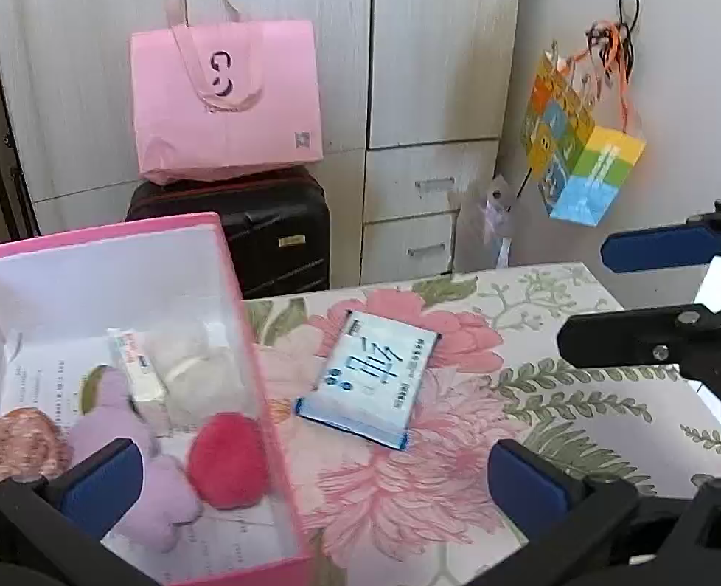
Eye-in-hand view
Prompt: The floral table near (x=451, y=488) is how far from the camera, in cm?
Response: 36 cm

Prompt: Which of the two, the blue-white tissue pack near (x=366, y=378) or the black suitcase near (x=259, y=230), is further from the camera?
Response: the black suitcase

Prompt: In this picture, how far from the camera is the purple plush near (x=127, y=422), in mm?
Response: 322 mm

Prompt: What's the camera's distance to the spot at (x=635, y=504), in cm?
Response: 8 cm

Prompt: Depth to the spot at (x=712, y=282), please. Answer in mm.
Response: 745 mm

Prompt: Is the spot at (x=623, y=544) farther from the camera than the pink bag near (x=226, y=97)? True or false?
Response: false

